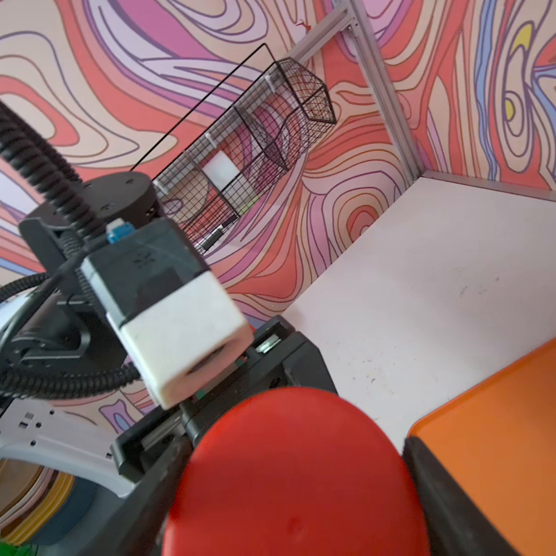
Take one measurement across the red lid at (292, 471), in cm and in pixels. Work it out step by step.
Real span ≈ 5.5 cm
Endpoints: (184, 471), (407, 471)
Span in pixels = 407 - 184 = 223 px
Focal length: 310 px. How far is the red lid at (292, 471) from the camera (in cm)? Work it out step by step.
Depth = focal length · real span / span in pixels = 310 · 5.5 / 223 = 7.6 cm
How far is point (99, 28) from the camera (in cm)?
51.7
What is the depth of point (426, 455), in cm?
8.4
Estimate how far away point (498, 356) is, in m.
0.425
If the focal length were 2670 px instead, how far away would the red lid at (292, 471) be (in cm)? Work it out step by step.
Depth = focal length · real span / span in pixels = 2670 · 5.5 / 223 = 65.9 cm
